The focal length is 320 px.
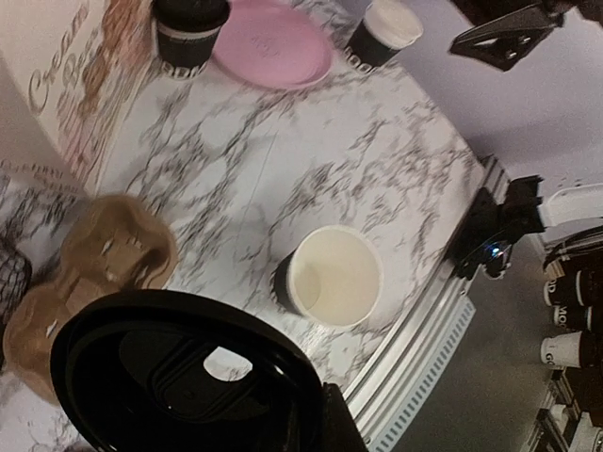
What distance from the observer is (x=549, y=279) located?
61.8 centimetres

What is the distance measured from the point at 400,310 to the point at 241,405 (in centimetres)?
35.5

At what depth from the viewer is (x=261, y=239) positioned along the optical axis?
0.359m

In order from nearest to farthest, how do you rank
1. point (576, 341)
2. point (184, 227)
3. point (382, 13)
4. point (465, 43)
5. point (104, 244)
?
1. point (465, 43)
2. point (104, 244)
3. point (184, 227)
4. point (382, 13)
5. point (576, 341)

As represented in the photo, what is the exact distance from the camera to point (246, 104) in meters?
0.393

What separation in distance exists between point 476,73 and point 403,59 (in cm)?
16.0

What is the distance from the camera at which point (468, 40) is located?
0.550ft

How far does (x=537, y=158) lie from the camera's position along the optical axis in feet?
1.771

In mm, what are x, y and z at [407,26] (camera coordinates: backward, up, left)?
(-386, 303, -147)

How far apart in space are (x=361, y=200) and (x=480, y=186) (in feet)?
0.973

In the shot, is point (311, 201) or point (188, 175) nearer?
point (188, 175)

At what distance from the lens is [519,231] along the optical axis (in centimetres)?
41.3

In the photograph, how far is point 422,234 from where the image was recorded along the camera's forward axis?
0.459 metres

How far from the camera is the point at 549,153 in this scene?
511mm

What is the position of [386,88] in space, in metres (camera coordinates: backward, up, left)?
(-0.513, 0.255, -0.140)

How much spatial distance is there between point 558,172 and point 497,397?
47.1 centimetres

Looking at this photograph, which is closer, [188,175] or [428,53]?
[188,175]
